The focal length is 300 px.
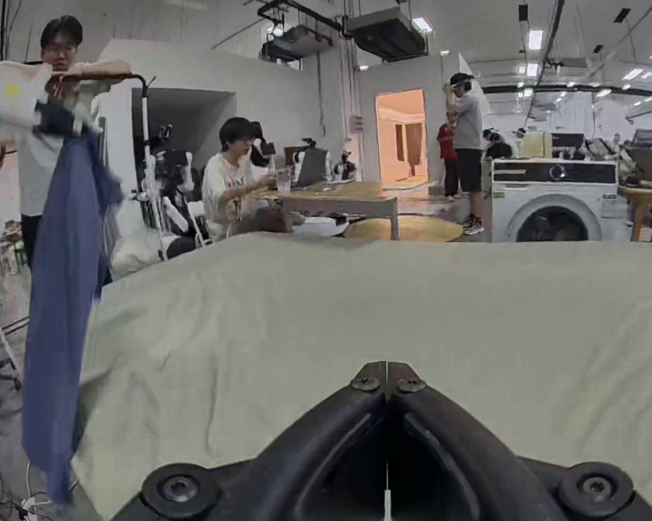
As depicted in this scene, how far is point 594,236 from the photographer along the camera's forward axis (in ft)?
3.09

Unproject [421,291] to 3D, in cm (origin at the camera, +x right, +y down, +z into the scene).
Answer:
(21.7, 7.3, 66.5)

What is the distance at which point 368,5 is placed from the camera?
5274 mm

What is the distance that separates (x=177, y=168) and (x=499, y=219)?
3078 millimetres

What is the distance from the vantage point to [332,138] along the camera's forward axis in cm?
607.1

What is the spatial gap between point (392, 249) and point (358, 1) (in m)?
6.75

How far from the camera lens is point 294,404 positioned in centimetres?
38.5

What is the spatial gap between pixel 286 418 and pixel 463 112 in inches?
129.53

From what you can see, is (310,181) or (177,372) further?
(310,181)

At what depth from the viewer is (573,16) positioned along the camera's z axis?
3951mm

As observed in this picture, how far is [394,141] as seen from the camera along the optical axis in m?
6.38

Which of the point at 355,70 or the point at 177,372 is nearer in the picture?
the point at 177,372

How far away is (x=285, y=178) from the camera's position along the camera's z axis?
5.021ft

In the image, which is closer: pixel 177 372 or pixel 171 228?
pixel 177 372

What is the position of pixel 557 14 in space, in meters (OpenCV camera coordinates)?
(3.974, -4.499, 3.002)

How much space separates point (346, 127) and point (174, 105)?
3473mm

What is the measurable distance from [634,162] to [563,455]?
5.216 ft

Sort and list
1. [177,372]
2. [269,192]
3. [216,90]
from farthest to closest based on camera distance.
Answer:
[216,90] > [269,192] > [177,372]

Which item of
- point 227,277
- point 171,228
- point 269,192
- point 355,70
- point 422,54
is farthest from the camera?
point 355,70

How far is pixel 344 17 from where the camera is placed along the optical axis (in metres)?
4.73

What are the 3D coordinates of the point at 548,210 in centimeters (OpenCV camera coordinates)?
(95.4, -20.3, 103.9)

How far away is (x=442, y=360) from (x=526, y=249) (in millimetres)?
638

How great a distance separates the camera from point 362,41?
15.010ft
